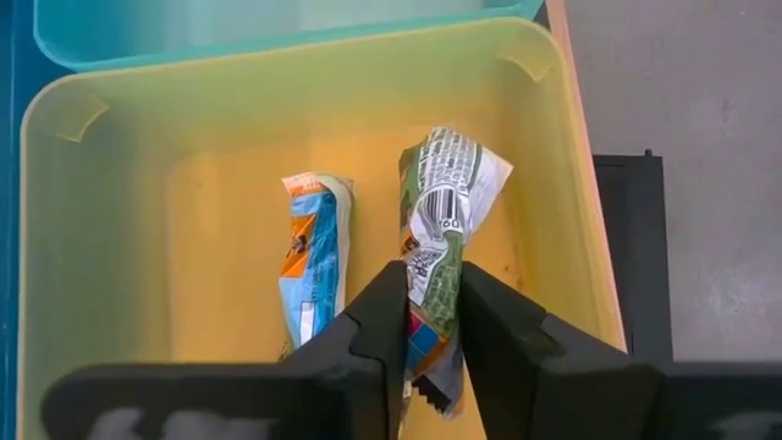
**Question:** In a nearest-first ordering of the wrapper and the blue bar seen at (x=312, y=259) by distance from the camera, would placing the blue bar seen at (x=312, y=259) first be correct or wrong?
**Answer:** wrong

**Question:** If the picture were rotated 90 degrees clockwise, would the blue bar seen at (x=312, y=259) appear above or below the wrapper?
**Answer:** above

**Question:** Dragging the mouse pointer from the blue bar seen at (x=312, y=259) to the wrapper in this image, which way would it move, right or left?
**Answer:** right

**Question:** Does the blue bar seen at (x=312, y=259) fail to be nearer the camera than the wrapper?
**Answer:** yes

